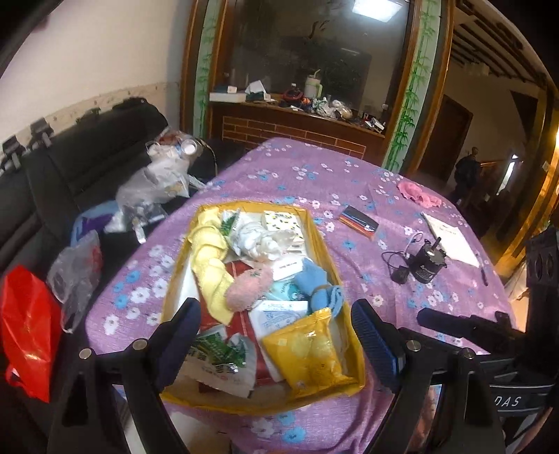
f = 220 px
Compare the point near <297, 129> with the yellow tray near <354, 362>: which one is closer to the camera?
=> yellow tray
Roughly how far is the yellow tray near <354, 362> from the point near <297, 129> in the actual scene? In inches, please. Roughly is fine. Digits only.
=> 53
Let me know the depth of the spot at pixel <295, 58>. In inches, please. Roughly is fine. Digits only.
=> 43
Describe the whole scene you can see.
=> A table with a patterned covering holds a large yellow-rimmed container full of assorted bags and crumpled items. Dark seating with plastic bags on it is on the left, and a mirror or glass panel with a wooden frame stands behind the table. Black gripper parts are visible at the lower edges and right side of the view.
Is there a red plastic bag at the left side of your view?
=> Yes, a red plastic bag is at the left side.
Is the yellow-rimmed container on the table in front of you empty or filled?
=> Filled
does the spot at pixel <110, 264> sit closer to the lens than the spot at pixel <347, 367> does
=> no
